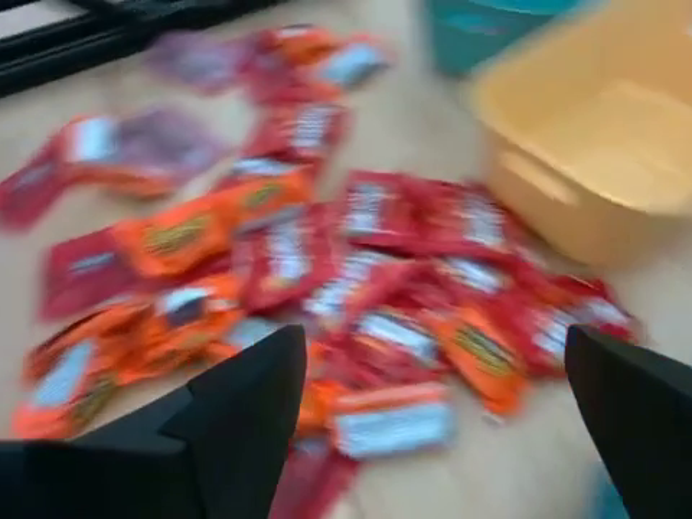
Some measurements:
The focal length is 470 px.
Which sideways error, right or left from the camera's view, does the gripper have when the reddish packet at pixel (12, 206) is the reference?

Right

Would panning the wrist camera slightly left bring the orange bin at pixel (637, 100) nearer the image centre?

No

